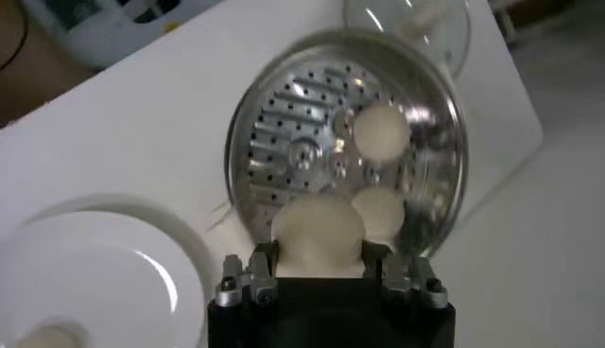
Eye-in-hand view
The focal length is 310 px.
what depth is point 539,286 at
Approximately 45.6 cm.

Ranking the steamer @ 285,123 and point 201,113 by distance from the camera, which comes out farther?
Point 201,113.

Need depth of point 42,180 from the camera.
Approximately 43.8 cm.

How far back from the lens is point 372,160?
Approximately 41.6 cm.

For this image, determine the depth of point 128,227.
Approximately 45.9 cm.

